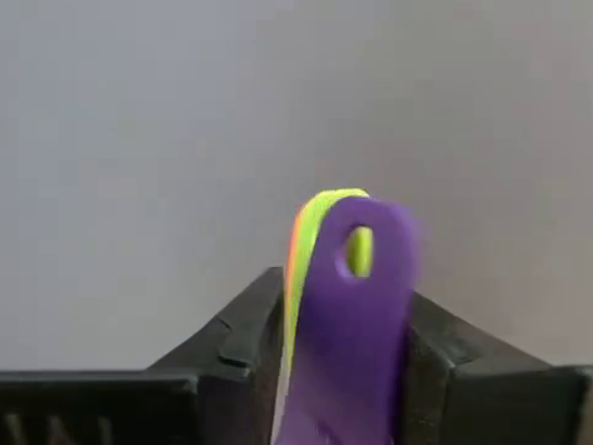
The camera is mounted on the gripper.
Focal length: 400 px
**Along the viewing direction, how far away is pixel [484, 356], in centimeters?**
6.3

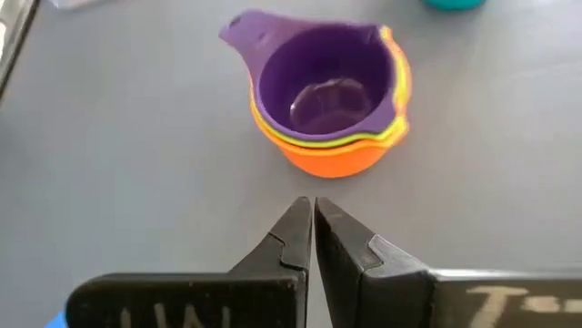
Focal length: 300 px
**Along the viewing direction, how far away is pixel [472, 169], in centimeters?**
17.5

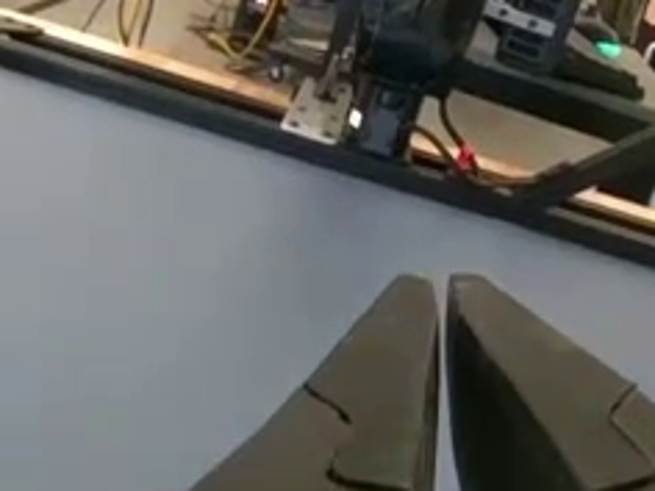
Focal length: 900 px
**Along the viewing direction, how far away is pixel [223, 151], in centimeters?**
72.5

